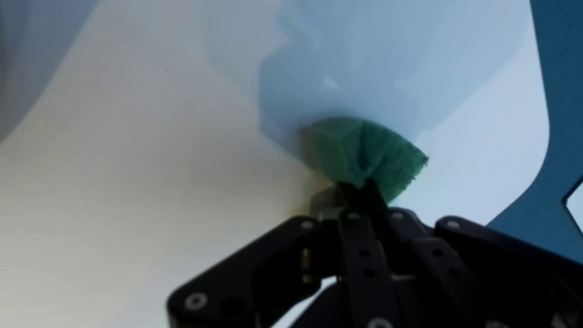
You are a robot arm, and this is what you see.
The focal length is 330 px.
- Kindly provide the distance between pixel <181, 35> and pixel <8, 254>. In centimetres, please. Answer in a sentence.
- The distance separating pixel <181, 35> and pixel <8, 254> is roughly 11.0 centimetres.
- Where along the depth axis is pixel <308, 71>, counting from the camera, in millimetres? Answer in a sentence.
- In camera coordinates, pixel <308, 71> has a depth of 153 millimetres.
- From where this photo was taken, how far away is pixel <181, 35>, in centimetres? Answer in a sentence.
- Pixel <181, 35> lies at roughly 13.0 centimetres from the camera.
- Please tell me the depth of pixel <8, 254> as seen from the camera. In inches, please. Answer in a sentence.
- Pixel <8, 254> sits 5.2 inches from the camera.
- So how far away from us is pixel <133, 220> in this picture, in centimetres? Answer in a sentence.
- Pixel <133, 220> appears at a camera distance of 14.5 centimetres.
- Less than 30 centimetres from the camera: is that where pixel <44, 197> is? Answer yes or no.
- Yes.
